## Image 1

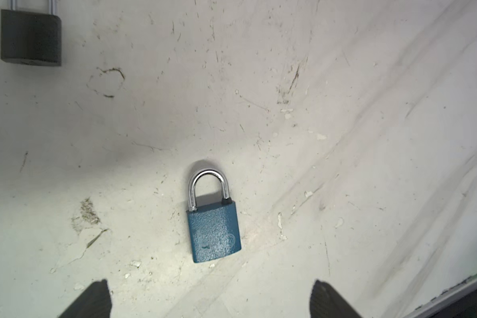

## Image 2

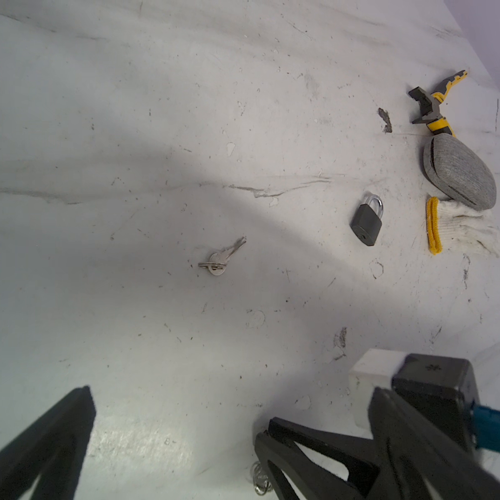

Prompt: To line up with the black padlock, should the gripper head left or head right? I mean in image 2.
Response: right

